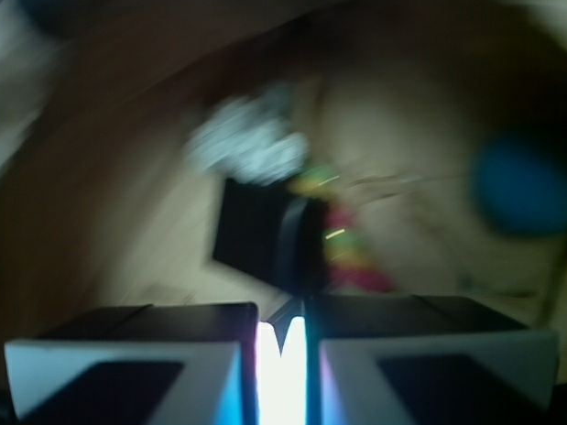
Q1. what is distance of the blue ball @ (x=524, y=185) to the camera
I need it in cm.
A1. 11.9 cm.

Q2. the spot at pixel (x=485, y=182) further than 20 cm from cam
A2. Nope.

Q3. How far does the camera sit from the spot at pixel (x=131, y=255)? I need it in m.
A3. 0.147 m.

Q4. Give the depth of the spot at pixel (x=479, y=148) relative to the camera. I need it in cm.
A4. 12.4 cm.

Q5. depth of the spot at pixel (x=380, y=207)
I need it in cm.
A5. 13.0 cm.

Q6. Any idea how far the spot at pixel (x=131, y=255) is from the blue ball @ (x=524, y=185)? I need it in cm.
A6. 17.9 cm.

